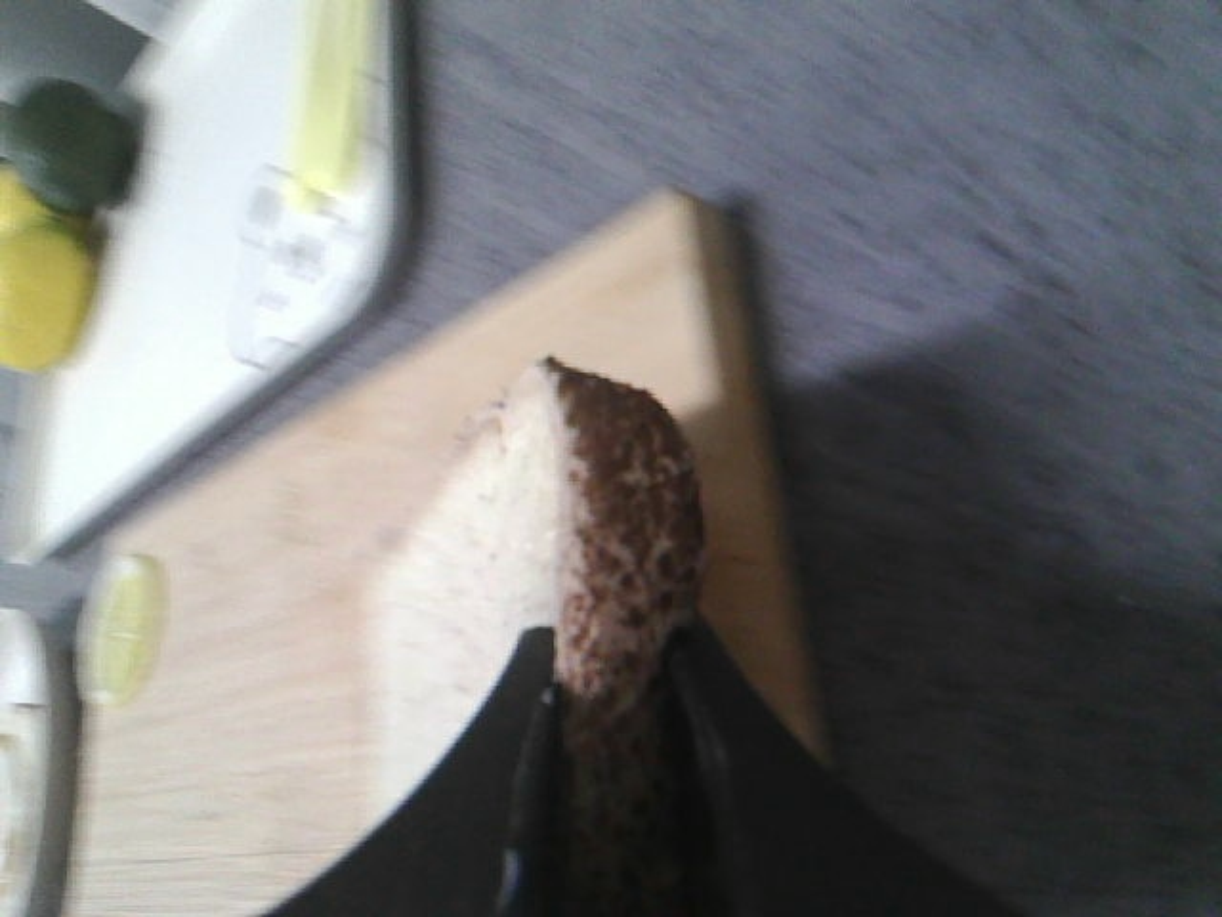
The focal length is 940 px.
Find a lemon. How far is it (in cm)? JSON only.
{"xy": [48, 272], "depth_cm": 53.4}
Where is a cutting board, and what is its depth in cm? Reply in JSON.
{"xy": [235, 778], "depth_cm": 28.7}
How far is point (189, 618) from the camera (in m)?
0.33
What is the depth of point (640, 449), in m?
0.11
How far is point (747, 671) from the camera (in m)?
0.17
